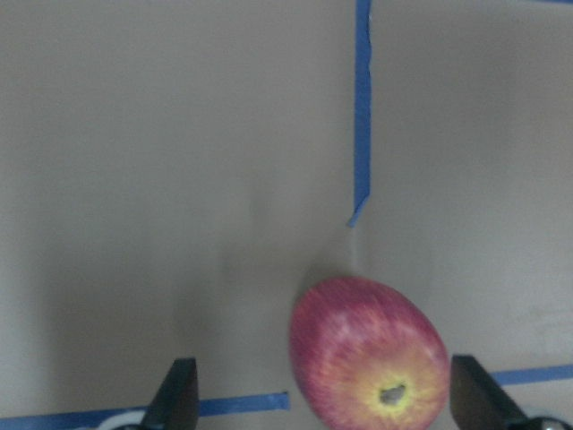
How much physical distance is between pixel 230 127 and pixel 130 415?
0.593 ft

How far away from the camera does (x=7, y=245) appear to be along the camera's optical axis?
0.227 m

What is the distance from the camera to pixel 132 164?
233 mm

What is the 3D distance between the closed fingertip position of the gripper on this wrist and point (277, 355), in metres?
0.104

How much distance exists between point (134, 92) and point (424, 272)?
0.206 m

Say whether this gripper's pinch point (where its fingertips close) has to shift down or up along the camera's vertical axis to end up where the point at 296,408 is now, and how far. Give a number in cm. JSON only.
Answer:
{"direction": "down", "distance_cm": 6.5}

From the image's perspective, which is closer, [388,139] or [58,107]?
[58,107]

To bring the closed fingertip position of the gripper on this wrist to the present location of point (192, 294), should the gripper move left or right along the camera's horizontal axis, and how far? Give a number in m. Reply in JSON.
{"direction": "left", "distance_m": 0.070}

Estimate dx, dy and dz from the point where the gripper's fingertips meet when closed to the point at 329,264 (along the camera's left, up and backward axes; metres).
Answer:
(-0.012, 0.028, -0.097)

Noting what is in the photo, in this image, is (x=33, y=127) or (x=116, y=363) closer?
(x=33, y=127)

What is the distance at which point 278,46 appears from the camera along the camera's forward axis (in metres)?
0.239

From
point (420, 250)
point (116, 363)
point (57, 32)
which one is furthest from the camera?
point (420, 250)

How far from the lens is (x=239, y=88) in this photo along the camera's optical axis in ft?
0.782

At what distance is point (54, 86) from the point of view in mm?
223

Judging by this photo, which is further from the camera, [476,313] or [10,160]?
[476,313]

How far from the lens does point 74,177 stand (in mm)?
229

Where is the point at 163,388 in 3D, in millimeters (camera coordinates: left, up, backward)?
(38, -51, -124)

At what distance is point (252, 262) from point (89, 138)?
11.5 centimetres

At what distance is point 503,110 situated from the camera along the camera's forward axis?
10.48 inches

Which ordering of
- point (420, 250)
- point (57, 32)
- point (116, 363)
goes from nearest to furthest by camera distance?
1. point (57, 32)
2. point (116, 363)
3. point (420, 250)

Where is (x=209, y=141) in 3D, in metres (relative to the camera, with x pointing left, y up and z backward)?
(0.045, 0.043, -0.239)

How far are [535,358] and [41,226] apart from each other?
1.078 ft

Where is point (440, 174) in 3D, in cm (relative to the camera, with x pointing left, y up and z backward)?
(-9.6, 2.7, -26.3)

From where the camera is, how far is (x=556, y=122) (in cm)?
27.4

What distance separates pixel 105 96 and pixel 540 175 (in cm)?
27.5

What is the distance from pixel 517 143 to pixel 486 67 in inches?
2.11

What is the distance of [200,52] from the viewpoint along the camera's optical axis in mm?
233
